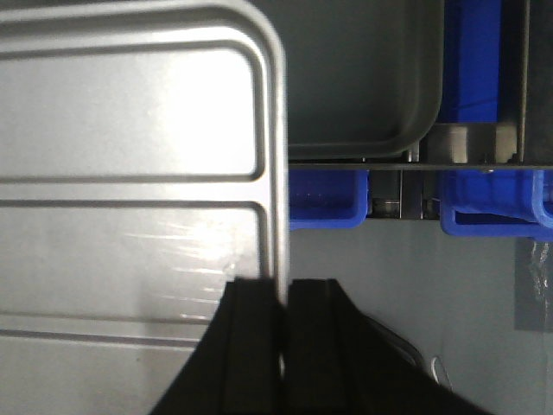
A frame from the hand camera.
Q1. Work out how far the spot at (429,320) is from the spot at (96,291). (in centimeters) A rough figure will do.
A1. 89

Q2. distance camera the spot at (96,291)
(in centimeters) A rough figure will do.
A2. 16

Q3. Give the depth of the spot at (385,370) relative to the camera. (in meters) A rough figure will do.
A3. 0.07

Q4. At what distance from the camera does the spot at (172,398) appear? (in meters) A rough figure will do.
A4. 0.07

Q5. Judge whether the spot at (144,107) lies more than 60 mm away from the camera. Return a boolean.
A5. True

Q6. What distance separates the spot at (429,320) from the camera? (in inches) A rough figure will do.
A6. 36

